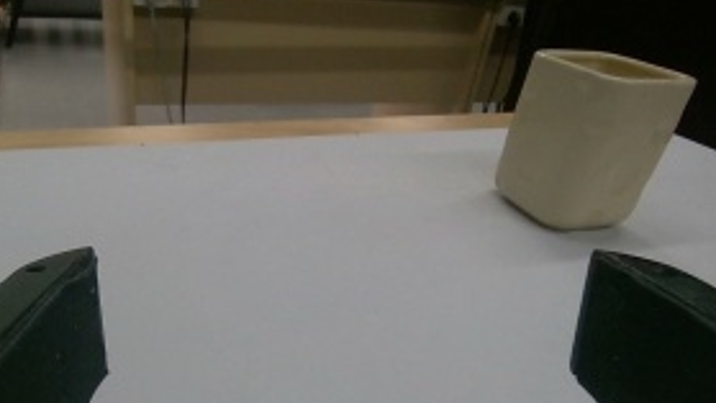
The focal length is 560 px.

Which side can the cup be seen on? right
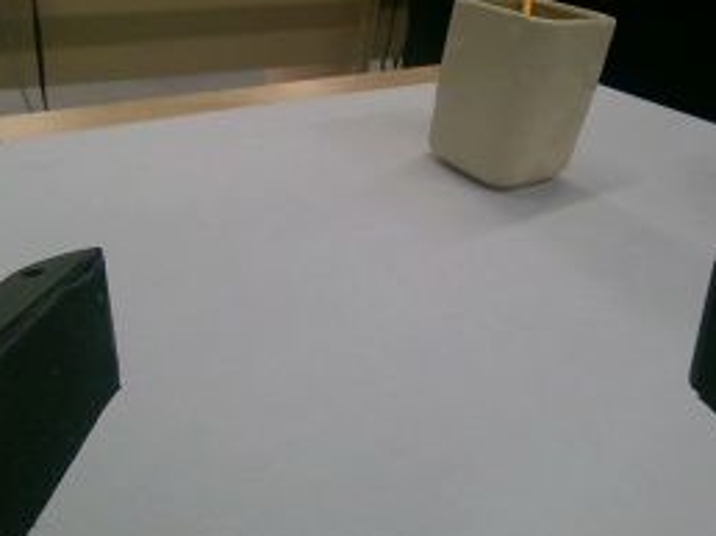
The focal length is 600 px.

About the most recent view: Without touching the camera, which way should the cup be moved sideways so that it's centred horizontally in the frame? left
